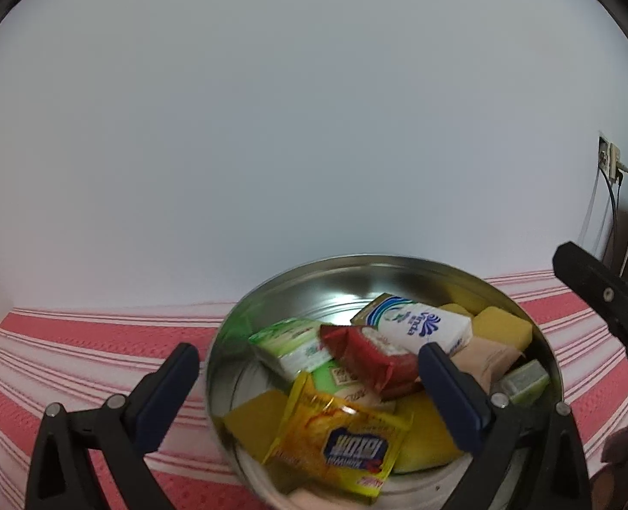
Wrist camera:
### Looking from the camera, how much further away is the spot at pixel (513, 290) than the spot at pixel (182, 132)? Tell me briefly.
Something like 4.9 in.

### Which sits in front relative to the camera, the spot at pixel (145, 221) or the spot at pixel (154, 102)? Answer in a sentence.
The spot at pixel (154, 102) is closer to the camera.

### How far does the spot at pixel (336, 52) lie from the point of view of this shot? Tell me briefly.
8.2 in from the camera.

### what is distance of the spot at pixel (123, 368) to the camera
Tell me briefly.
Roughly 9.3 in.

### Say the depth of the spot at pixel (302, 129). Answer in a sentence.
I'd estimate 9.6 in.

